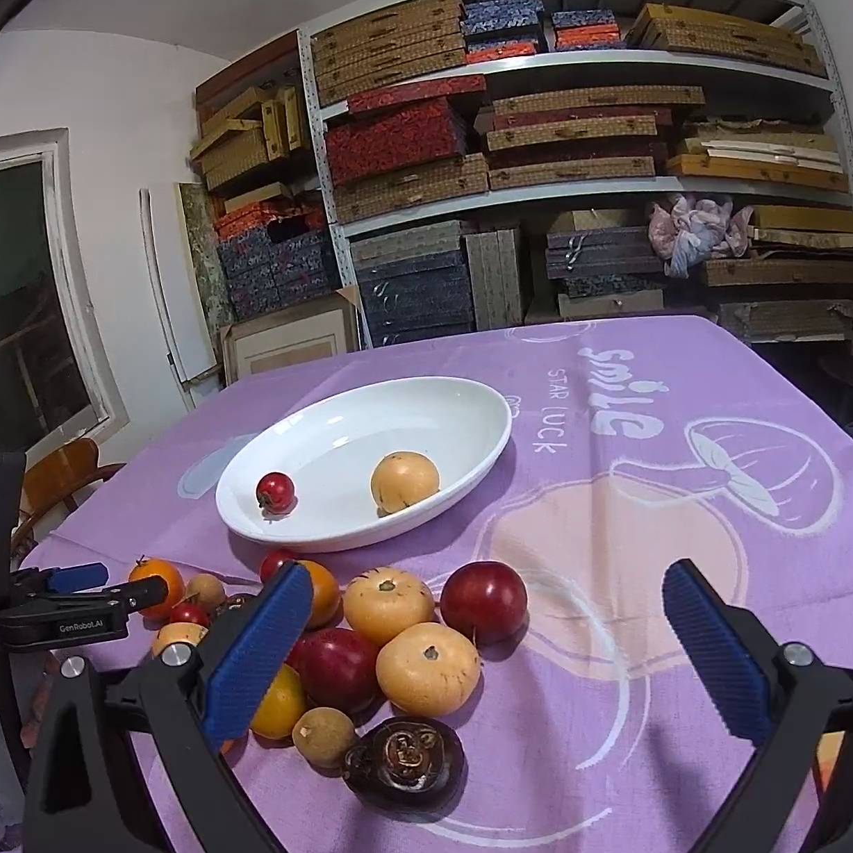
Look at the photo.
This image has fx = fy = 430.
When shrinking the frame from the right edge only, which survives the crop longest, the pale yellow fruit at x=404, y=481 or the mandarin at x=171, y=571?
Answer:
the mandarin
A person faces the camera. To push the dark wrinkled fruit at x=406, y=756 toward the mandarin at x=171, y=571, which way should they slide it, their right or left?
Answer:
right
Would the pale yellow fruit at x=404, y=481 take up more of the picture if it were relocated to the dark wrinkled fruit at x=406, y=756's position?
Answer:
yes
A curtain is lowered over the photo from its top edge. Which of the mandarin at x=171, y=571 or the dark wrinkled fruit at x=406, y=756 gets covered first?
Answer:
the mandarin
